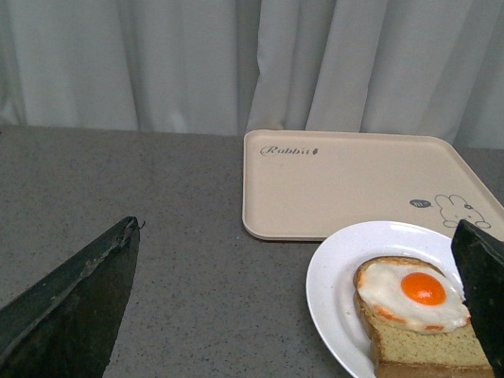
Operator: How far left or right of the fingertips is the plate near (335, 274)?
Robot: right: 7.5cm
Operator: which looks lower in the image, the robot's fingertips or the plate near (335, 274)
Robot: the plate near (335, 274)
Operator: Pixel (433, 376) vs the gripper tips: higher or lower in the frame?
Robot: lower
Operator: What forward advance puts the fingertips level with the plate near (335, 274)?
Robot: roughly 21.6cm
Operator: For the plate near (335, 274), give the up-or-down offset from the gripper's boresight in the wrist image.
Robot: down: 24.6cm
